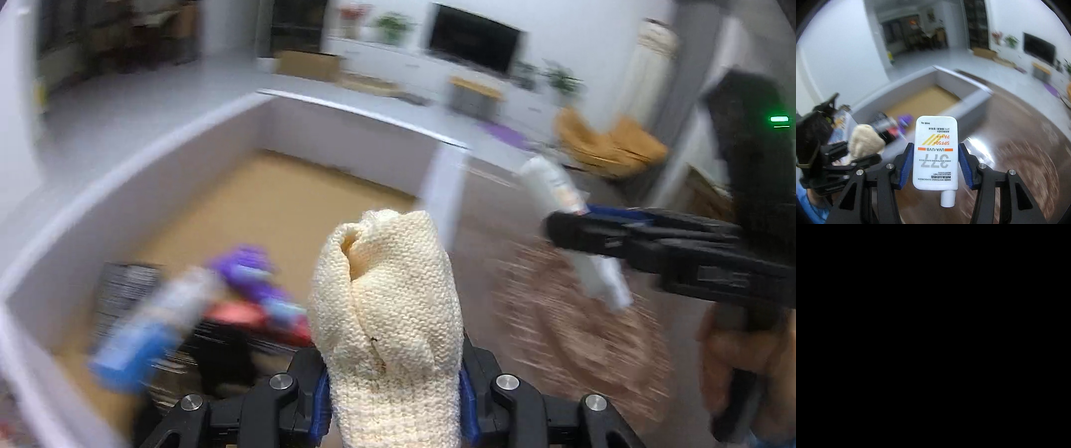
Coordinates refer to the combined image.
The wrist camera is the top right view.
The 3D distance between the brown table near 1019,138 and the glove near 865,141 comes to 0.410 m.
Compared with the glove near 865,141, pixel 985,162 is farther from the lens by 0.128 m.
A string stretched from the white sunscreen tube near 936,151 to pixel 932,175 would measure 0.025 m.
